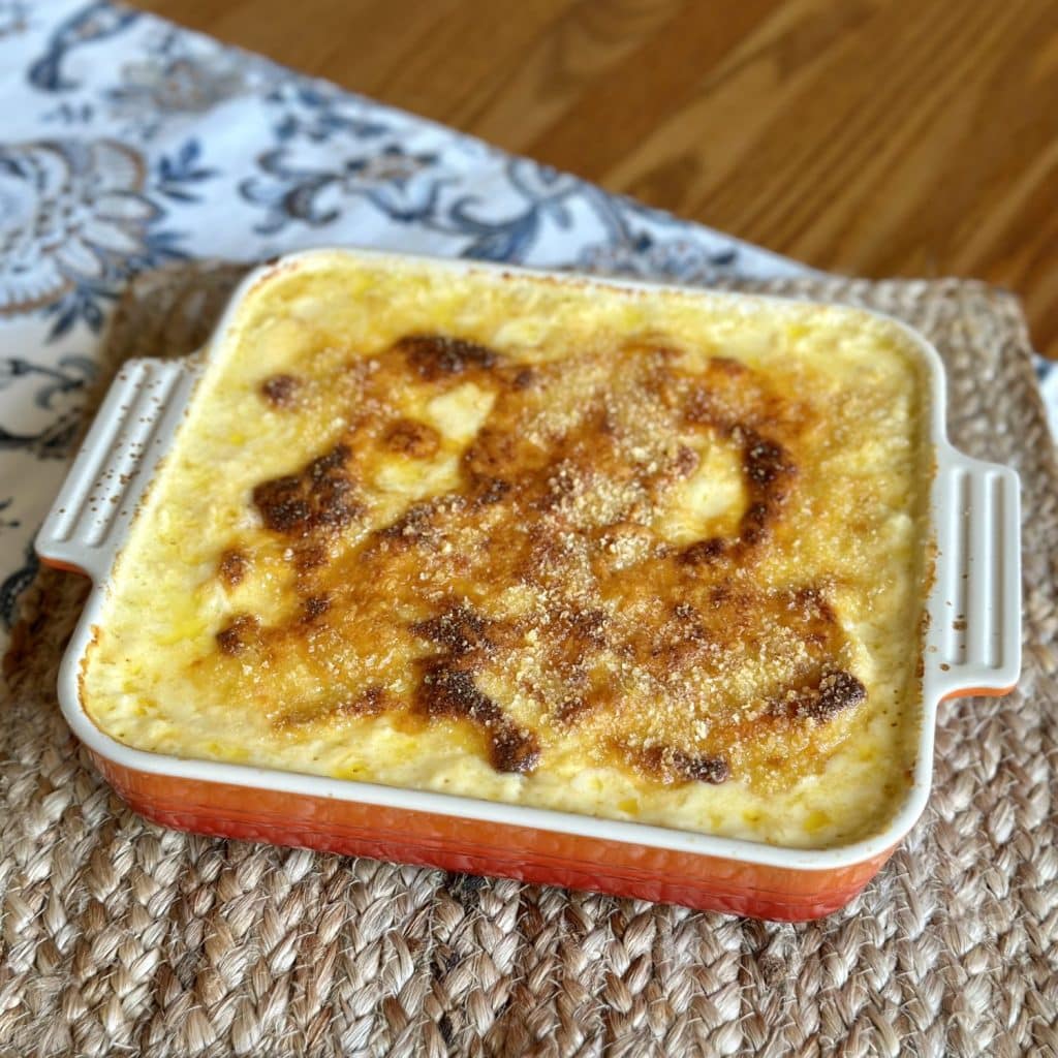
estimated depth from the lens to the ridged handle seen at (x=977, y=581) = 0.562 m
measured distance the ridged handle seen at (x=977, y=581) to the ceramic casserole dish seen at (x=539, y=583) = 0.127 m
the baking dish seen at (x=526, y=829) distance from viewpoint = 0.512 m
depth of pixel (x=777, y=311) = 0.635 m
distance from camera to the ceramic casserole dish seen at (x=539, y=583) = 0.568 m
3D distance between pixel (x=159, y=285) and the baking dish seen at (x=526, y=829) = 0.300 m
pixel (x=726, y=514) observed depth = 0.591 m
